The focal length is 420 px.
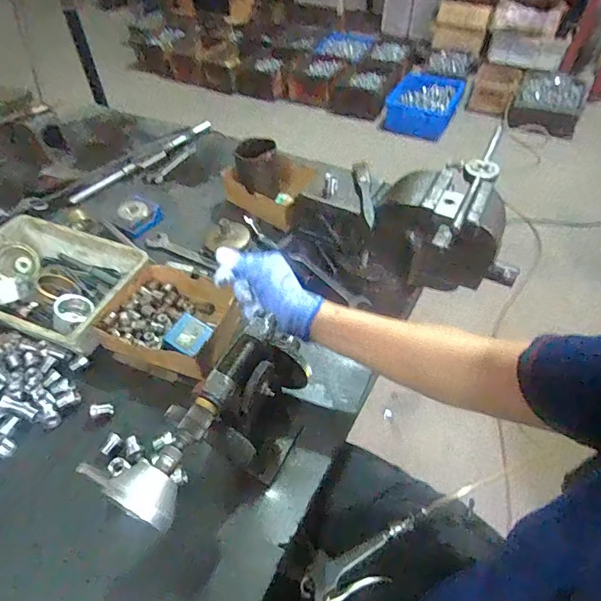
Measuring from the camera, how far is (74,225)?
0.73 m

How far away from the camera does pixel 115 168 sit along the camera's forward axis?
0.89 meters

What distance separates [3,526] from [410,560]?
1.500 ft

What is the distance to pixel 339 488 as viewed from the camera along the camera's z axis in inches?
22.40

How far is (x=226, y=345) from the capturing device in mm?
568

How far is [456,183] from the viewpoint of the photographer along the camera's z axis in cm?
60.6

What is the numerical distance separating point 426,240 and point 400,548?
0.40 metres

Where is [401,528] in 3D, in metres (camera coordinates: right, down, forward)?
(0.124, 0.279, 0.516)

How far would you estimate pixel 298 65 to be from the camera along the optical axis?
2.40 meters

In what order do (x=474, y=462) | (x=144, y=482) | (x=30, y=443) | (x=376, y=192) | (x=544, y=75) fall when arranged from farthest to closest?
(x=544, y=75) > (x=474, y=462) > (x=376, y=192) > (x=30, y=443) > (x=144, y=482)

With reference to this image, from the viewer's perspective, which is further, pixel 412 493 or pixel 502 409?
pixel 412 493

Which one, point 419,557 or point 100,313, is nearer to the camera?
point 419,557

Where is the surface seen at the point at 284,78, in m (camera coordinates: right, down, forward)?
(-0.091, -1.277, 2.478)

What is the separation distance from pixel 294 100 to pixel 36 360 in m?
2.45

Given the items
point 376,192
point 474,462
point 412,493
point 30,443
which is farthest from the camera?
point 474,462

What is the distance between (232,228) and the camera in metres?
0.70

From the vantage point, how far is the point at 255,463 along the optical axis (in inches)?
18.40

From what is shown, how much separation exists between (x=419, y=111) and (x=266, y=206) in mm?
1842

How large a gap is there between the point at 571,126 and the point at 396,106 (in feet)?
3.05

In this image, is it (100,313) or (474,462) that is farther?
(474,462)

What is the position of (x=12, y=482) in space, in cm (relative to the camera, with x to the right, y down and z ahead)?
(-32.5, 20.6, 46.9)

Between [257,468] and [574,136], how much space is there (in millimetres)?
2611

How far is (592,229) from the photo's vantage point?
1641mm
